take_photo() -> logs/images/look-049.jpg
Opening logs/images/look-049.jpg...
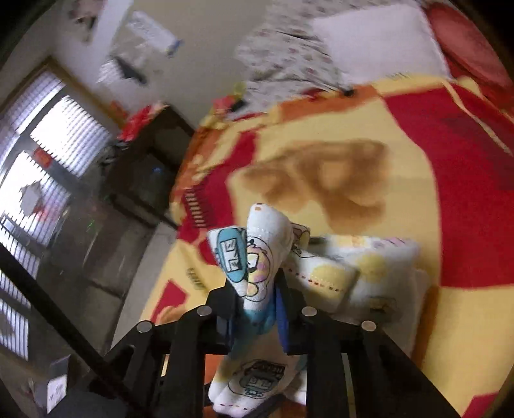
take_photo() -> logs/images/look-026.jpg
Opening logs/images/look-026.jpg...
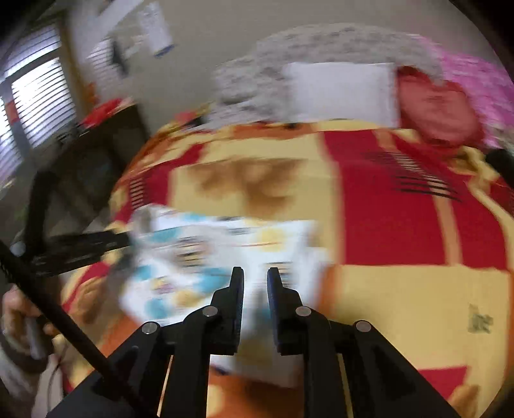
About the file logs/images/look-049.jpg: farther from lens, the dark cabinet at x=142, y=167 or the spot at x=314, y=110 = the dark cabinet at x=142, y=167
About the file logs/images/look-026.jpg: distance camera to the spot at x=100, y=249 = 15.2 cm
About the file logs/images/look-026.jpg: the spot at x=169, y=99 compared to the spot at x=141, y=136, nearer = the spot at x=169, y=99
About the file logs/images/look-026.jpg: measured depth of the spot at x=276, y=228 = 22.0 cm
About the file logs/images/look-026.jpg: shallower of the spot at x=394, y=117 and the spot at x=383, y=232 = the spot at x=383, y=232
